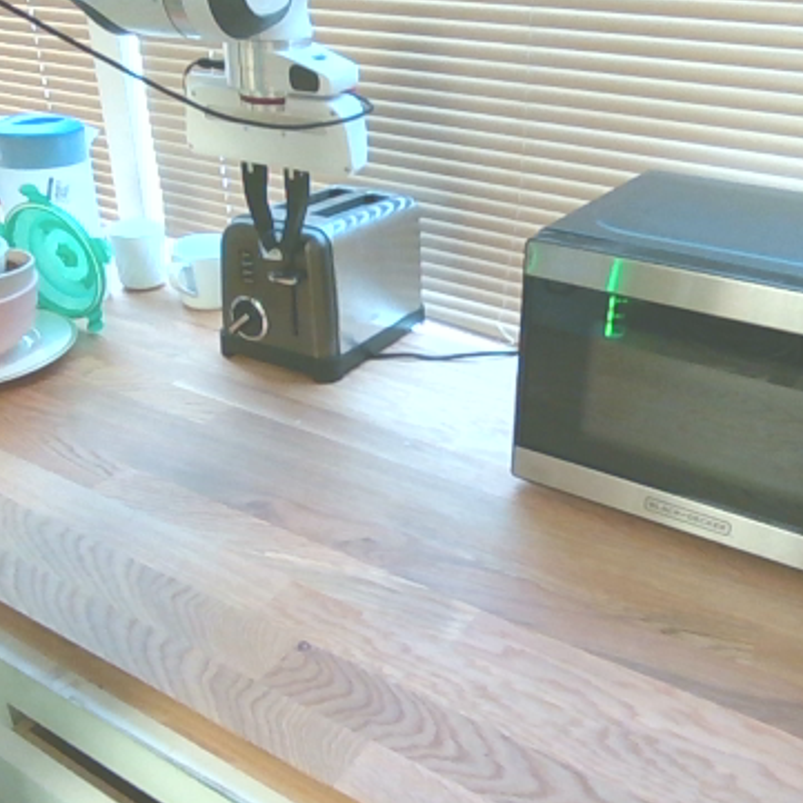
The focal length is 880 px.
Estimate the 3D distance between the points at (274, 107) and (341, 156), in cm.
8.4
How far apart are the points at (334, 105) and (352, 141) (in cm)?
3.6
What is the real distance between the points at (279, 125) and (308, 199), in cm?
8.2
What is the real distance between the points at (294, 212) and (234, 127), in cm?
10.1
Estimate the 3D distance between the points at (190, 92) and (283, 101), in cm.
11.3
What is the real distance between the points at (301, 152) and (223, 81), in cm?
10.5
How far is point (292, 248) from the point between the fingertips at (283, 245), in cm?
2.2
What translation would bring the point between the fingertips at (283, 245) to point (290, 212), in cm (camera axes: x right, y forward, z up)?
1.3, -3.8, 2.7
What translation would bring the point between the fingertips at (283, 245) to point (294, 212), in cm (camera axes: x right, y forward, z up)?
1.8, -4.0, 2.6
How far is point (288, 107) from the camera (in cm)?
86.0
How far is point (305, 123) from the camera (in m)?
0.863
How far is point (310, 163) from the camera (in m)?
0.880
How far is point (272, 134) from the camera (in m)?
0.882
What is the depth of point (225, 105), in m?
0.891
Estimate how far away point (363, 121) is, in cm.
86.2
